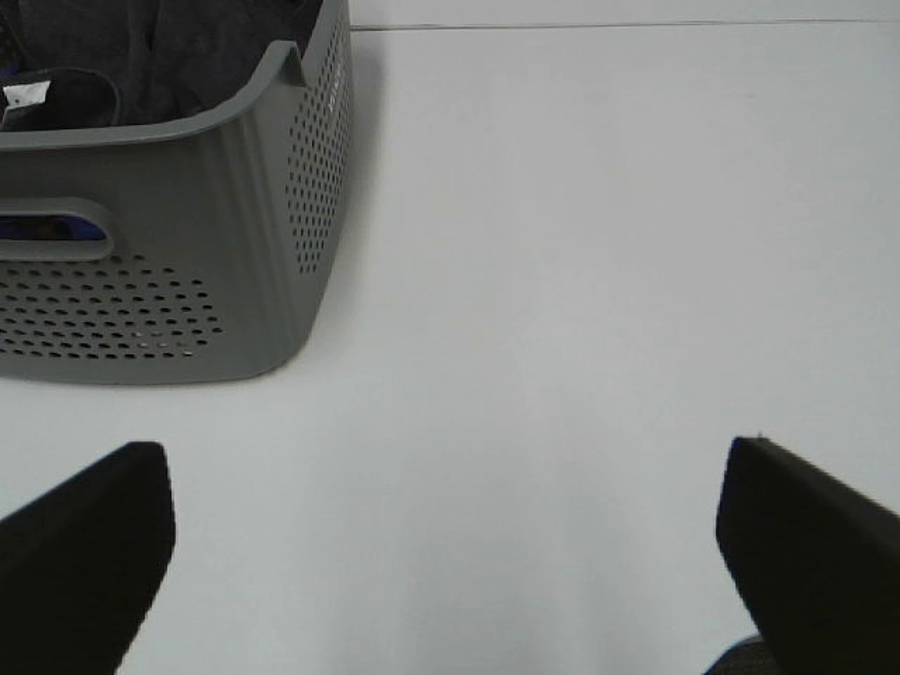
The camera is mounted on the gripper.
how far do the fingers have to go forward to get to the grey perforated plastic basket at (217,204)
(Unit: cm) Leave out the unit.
20.5

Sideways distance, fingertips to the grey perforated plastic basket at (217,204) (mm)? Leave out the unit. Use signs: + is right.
-99

